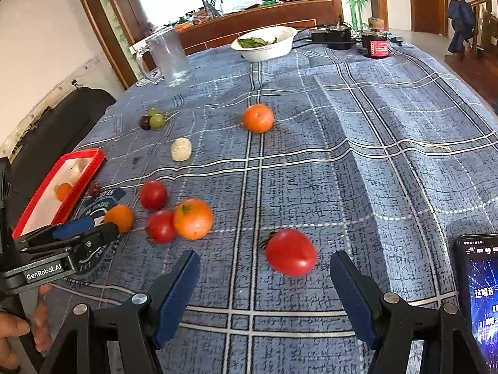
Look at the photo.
* **lens-to-red-labelled jar near 378,44 distance:** 336 millimeters.
* **the red tomato near 291,252 distance from viewpoint:** 136 millimeters.
* **the red tomato near 291,252 width:** 36 millimeters.
